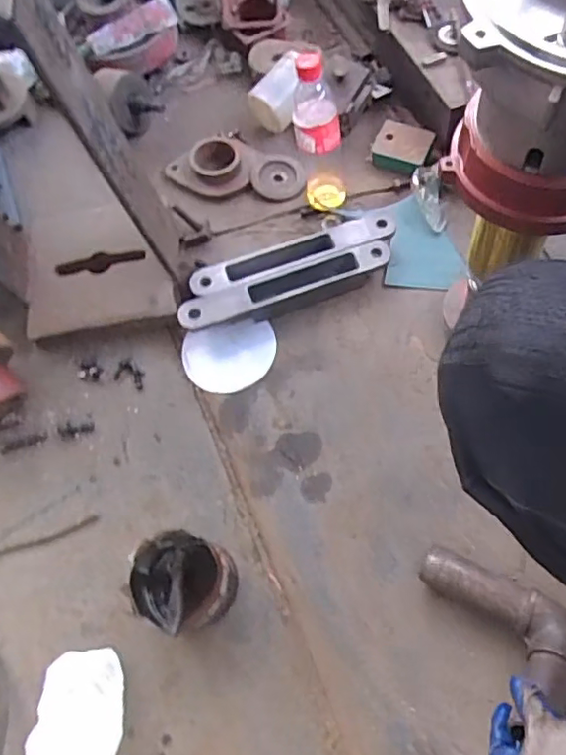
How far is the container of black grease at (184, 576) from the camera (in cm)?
65.8
